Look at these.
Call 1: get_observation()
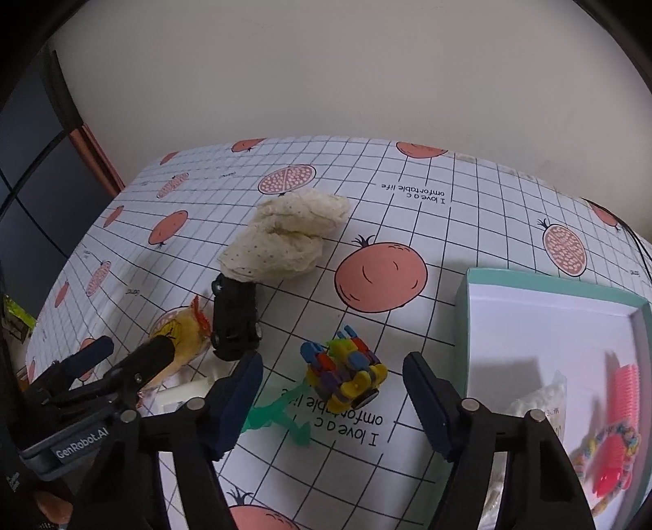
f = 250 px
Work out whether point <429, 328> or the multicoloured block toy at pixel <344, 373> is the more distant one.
point <429, 328>
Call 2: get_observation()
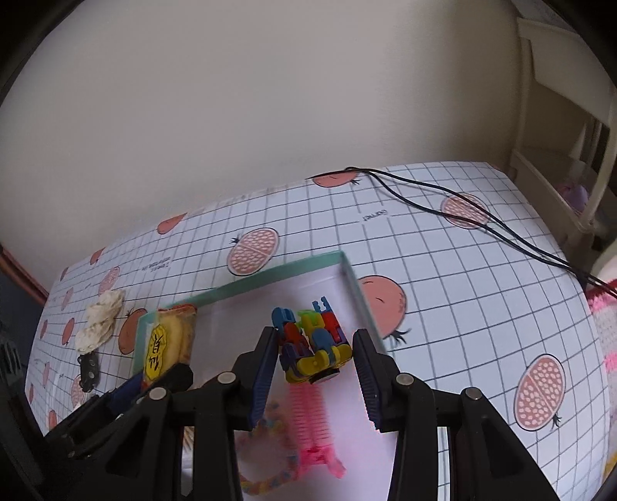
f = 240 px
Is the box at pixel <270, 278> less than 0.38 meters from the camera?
yes
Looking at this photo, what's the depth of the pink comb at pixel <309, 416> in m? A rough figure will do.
0.13 meters
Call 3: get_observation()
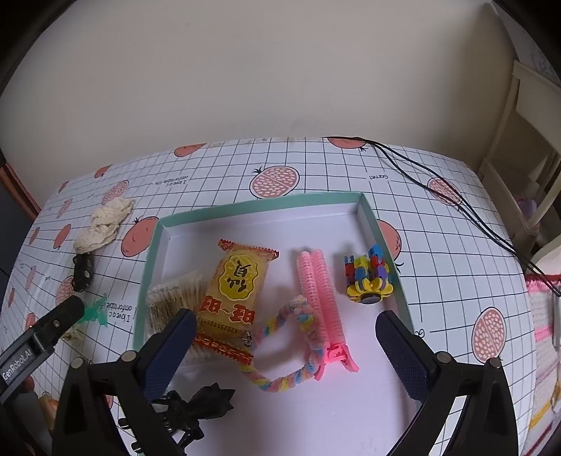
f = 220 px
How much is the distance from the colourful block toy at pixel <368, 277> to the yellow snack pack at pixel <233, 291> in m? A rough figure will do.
0.10 meters
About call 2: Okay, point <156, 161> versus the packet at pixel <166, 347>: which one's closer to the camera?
the packet at pixel <166, 347>
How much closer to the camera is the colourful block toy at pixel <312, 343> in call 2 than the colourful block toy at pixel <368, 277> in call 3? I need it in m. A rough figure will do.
0.05 meters
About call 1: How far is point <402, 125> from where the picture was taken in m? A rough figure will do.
0.28 meters
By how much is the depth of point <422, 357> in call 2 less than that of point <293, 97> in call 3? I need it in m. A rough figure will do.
0.15 meters
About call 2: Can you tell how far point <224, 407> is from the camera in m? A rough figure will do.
0.06 meters
